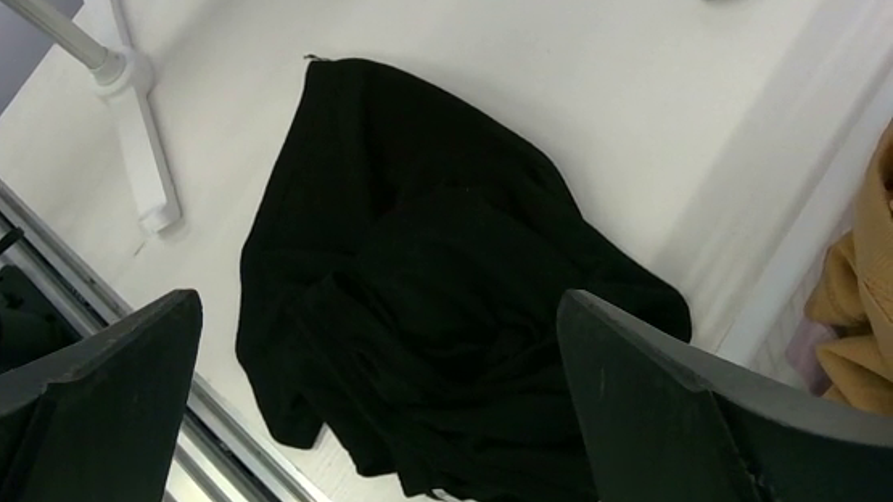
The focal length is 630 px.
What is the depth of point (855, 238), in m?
0.264
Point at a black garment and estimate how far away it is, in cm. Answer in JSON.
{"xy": [419, 242], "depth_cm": 38.1}
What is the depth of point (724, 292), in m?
0.375
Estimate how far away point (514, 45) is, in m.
0.483
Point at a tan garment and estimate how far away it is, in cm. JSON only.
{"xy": [851, 298], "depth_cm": 27.2}
